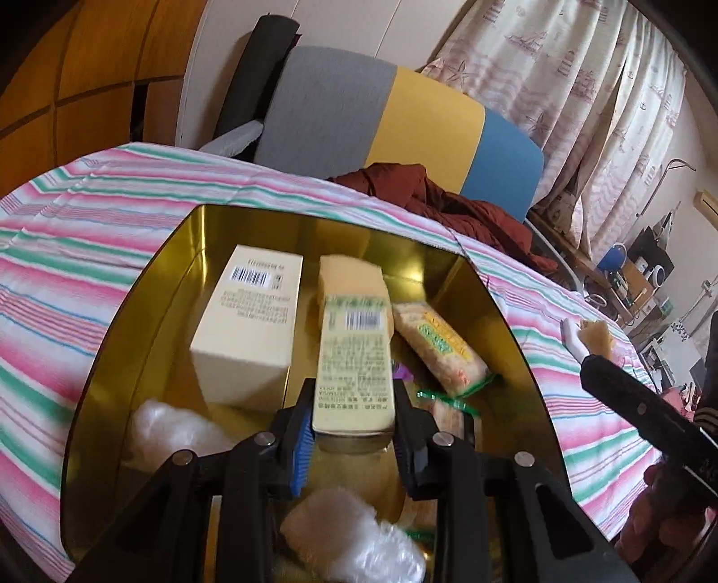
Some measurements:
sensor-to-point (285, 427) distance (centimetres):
8.6
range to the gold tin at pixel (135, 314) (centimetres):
12.9
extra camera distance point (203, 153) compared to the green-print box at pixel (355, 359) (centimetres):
30.3
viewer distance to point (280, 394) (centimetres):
14.2
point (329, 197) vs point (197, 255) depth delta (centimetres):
16.2
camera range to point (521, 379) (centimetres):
18.3
